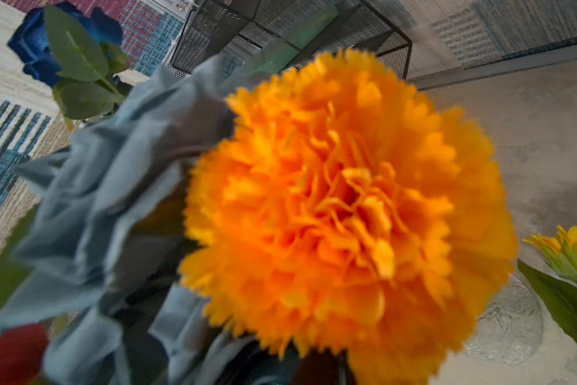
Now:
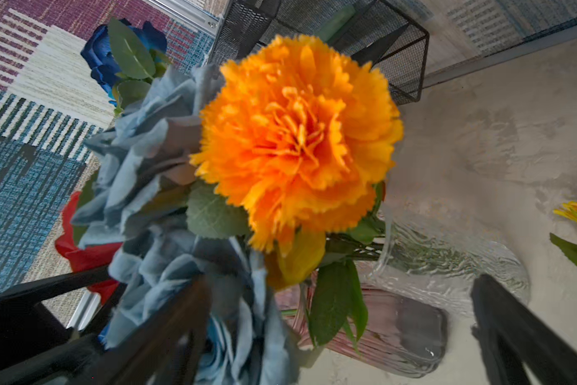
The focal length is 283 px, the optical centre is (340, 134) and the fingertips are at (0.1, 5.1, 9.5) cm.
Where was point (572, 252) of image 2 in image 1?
[537, 280]
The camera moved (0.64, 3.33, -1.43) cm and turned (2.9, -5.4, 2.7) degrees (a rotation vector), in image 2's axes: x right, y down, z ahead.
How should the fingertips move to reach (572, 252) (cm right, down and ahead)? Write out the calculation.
Match in image 1: (537, 280)
Lens distortion: small
With the camera's turn undone = (537, 280) rotated by (-2.9, 5.4, -2.7) degrees = (594, 300)
Disparity in y = 300 - 252 = 48 px
Pixels from centre = 300 - 134 = 166 px
Depth = (focal length * move down - pixels from centre * move ahead) / disparity = (283 * 3.33 - 166 * (-1.43)) / 48 = (942.39 - (-237.38)) / 48 = 1179.77 / 48 = 24.6 cm
Right of the camera: about 20.2 cm
Down from the camera: about 9.6 cm
From the fingertips = (right, down, depth) - fingertips = (20.2, 9.6, 24.6) - (0.1, 5.1, 9.5) = (20.1, 4.5, 15.1) cm
Between the fingers? no
